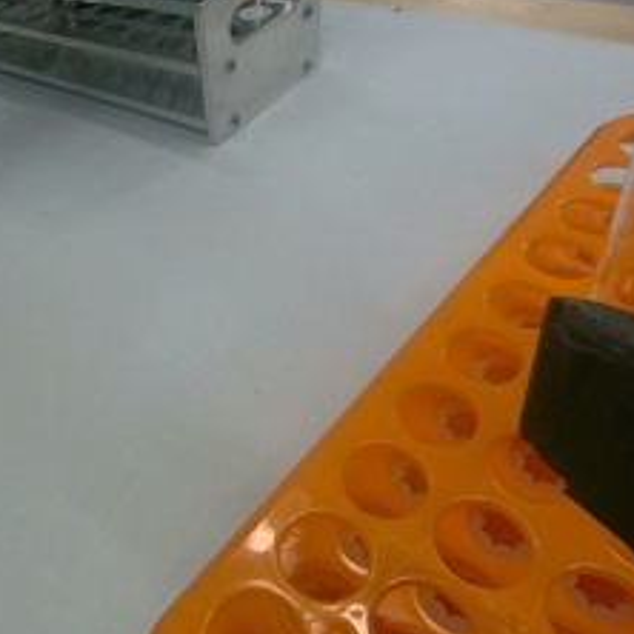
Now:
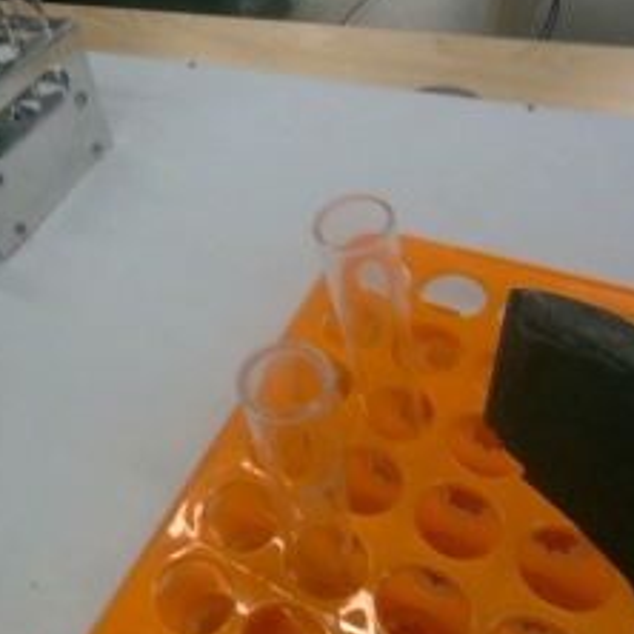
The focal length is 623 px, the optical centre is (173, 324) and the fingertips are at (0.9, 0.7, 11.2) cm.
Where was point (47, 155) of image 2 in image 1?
[270, 57]
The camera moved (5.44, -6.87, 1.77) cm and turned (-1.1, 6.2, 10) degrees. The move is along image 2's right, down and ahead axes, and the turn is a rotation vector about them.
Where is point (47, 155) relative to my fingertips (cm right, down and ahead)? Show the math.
Match in image 1: (270, 57)
Lens distortion: small
Corrected for the turn = (270, 57) rotated by (1.1, -6.2, -10) degrees = (154, 38)
Parallax in y = 38 − 155 = -117 px
Pixels from centre = 38 − 324 = -286 px
Depth = (focal length × move down − pixels from centre × move ahead) ÷ parallax = (623 × (-6.87) − (-286) × 1.77) ÷ (-117) = (-4280.01 − (-506.22)) ÷ (-117) = -3773.79 ÷ (-117) = 32.3 cm
Right of the camera = (x − centre x) × depth ÷ focal length = (47 − 173) × 32.3 ÷ 623 = -6.5 cm
Down from the camera = (y − centre y) × depth ÷ focal length = (155 − 324) × 32.3 ÷ 623 = -8.8 cm
Offset = (right, down, depth) − fingertips = (-6.5, -8.8, 32.3) − (0.9, 0.7, 11.2) = (-7.4, -9.5, 21.1) cm
Between the fingers? no
